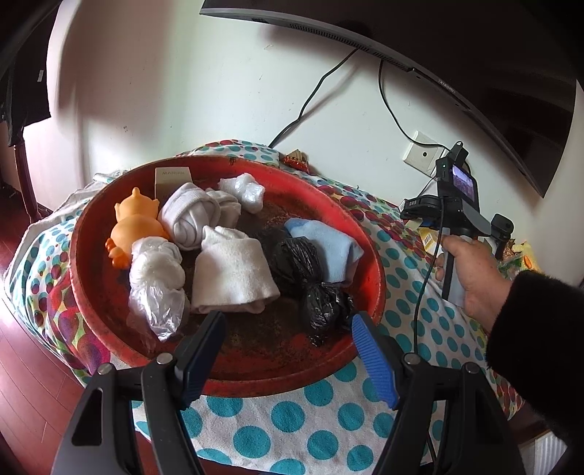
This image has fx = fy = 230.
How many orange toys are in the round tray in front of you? Just one.
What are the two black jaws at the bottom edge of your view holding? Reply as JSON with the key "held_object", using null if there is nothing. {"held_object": null}
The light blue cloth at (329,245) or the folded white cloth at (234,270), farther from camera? The light blue cloth.
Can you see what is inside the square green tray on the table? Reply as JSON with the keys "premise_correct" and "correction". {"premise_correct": false, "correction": "The tray on the table is round and reddish-brown, not square and green."}
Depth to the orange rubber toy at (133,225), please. 16 cm.
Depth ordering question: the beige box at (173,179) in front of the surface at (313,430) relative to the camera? No.
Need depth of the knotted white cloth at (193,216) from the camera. 18 cm.
